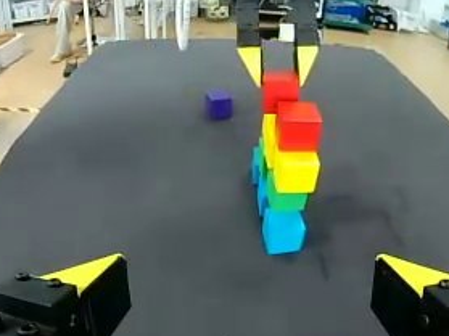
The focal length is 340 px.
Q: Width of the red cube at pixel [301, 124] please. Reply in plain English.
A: A grasp on the red cube at pixel [301, 124] requires a jaw opening of about 3.3 centimetres.
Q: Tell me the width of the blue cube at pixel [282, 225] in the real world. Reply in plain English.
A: For the blue cube at pixel [282, 225], the width is 3.5 centimetres.
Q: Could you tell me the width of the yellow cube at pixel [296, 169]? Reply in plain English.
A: For the yellow cube at pixel [296, 169], the width is 3.5 centimetres.
